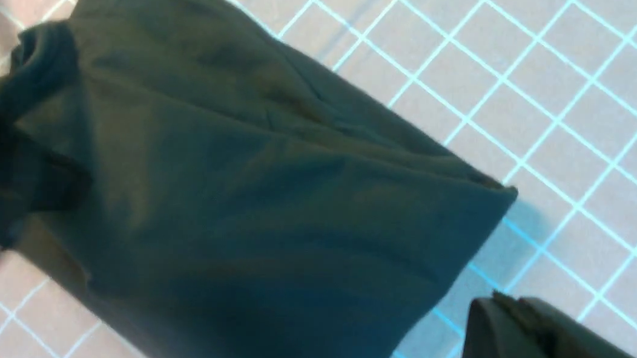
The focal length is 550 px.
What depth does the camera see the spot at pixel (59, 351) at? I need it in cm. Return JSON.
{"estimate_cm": 36.6}
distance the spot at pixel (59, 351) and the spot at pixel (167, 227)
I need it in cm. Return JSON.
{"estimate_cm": 12.0}
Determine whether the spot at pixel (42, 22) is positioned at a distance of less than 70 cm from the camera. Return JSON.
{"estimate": true}
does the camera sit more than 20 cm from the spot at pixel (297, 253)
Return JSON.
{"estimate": true}
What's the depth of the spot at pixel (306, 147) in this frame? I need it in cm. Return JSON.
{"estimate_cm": 35.5}
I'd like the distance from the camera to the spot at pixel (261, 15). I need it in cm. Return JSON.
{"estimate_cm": 40.5}
